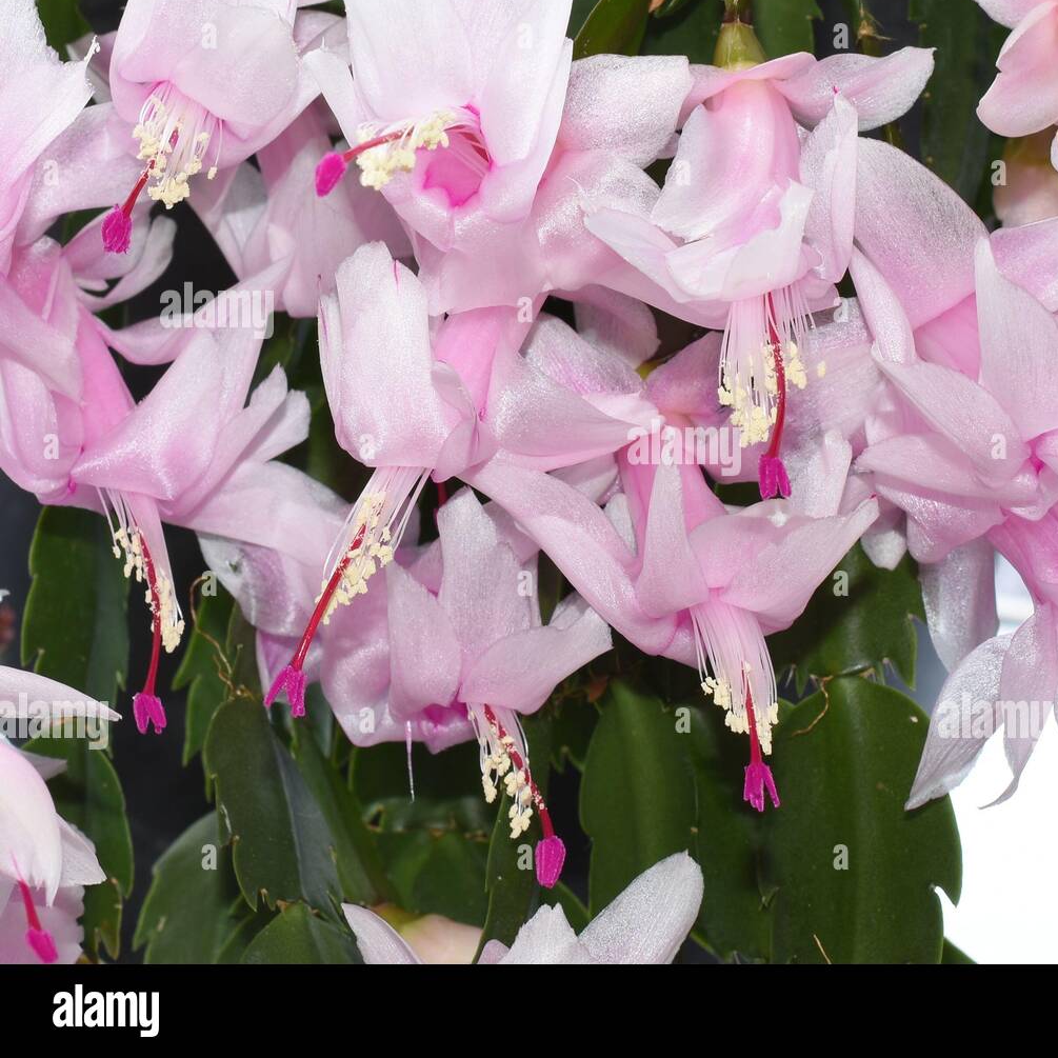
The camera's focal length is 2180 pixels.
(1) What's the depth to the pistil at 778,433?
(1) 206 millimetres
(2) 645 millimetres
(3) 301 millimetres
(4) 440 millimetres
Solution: 3
